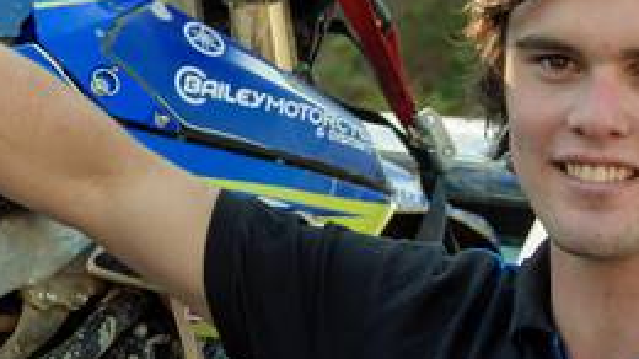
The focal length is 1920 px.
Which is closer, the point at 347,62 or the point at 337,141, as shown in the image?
the point at 337,141

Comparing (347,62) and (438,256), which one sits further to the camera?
(347,62)

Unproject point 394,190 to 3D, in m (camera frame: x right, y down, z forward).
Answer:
(0.13, 0.02, 3.40)

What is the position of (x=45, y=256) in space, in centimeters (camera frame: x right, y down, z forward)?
(-40, 11, 279)

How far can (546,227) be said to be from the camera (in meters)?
2.51

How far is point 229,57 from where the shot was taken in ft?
10.2

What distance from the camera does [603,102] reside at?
2420mm

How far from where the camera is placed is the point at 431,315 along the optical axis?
2.68 meters

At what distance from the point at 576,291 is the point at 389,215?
74 cm

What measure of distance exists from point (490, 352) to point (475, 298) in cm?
10

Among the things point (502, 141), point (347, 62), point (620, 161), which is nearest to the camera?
point (620, 161)

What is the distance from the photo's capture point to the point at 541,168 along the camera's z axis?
8.19ft

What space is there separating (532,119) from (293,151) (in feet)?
2.25

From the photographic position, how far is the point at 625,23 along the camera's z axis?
2436 mm

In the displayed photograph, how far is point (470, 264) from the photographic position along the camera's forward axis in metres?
2.76

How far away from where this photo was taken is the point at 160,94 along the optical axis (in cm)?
293

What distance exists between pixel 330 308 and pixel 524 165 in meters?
0.36

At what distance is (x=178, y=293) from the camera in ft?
9.07

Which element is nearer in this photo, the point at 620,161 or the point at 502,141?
the point at 620,161

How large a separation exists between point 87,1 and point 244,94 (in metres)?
0.30

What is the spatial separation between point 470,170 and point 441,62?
33.0 feet

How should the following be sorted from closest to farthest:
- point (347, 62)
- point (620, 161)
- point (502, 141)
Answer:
point (620, 161) → point (502, 141) → point (347, 62)

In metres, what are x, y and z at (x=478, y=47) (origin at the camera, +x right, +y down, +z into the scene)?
(0.23, -0.19, 2.86)
